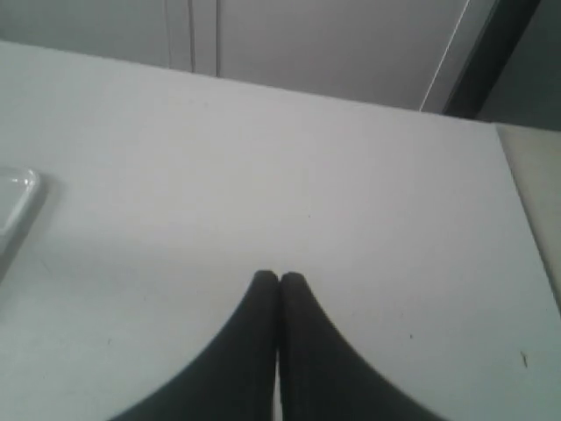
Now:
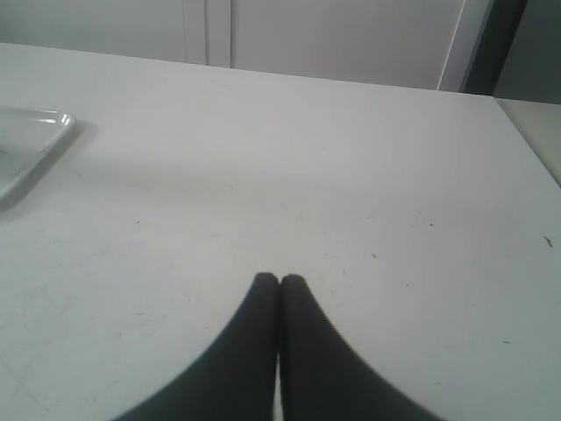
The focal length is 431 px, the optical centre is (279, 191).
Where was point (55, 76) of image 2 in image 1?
[15, 101]
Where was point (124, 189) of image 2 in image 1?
[93, 288]
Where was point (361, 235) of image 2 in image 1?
hidden
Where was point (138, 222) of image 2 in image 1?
[109, 338]
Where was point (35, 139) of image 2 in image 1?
out of view
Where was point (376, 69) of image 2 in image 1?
[372, 43]
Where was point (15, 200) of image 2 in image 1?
out of view
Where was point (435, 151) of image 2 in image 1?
[423, 213]
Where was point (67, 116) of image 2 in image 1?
[30, 174]
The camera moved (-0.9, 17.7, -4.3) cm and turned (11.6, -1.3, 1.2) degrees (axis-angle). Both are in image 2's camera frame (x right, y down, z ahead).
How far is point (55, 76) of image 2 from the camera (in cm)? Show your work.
In image 1: (15, 101)
Lens distortion: small
Corrected for the turn = (15, 101) rotated by (-11.6, 1.3, -1.2) degrees = (32, 195)
Parallax in y = 195 − 76 = 119 px
Pixels from centre = 195 − 191 = 4 px
Depth = (focal length × move down − pixels from centre × move ahead) ÷ parallax = (431 × 17.7 − 4 × (-4.3)) ÷ 119 = (7628.7 − (-17.2)) ÷ 119 = 7645.9 ÷ 119 = 64.3 cm
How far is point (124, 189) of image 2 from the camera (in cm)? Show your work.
In image 1: (93, 288)
Lens distortion: small
Corrected for the turn = (93, 288) rotated by (-11.6, 1.3, -1.2) degrees = (95, 388)
Parallax in y = 388 − 189 = 199 px
Pixels from centre = 388 − 191 = 197 px
Depth = (focal length × move down − pixels from centre × move ahead) ÷ parallax = (431 × 17.7 − 197 × (-4.3)) ÷ 199 = (7628.7 − (-847.1)) ÷ 199 = 8475.8 ÷ 199 = 42.6 cm
